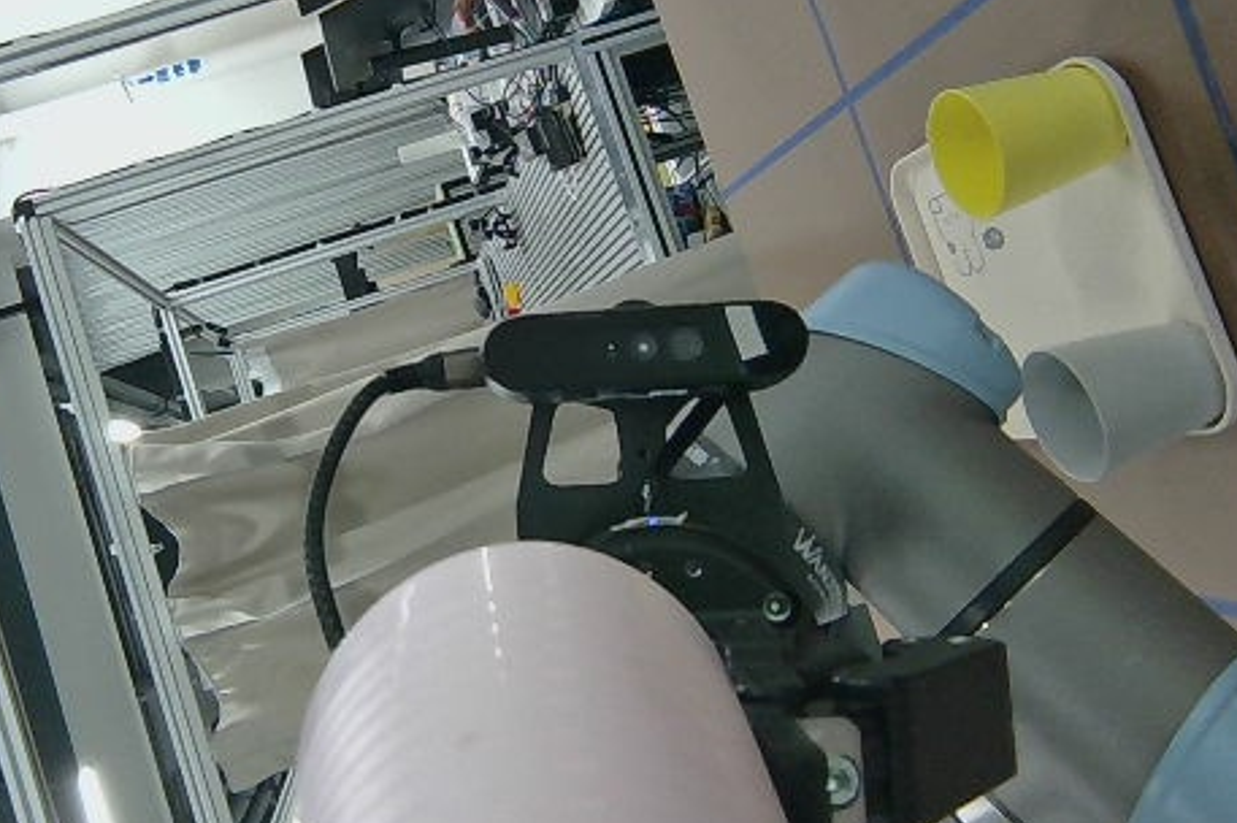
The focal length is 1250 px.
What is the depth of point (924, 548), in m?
0.441
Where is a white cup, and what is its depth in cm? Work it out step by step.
Location: (1108, 399)
Edges: (1097, 336), (1151, 448)
Span in pixels = sqrt((1151 - 1097)**2 + (448 - 336)**2) = 124 px
Actual span ~ 6.5 cm
Distance from the camera = focal length * actual span / span in pixels = 1250 * 6.5 / 124 = 65.5 cm
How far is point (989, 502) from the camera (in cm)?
43.5
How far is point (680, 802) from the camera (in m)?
0.193
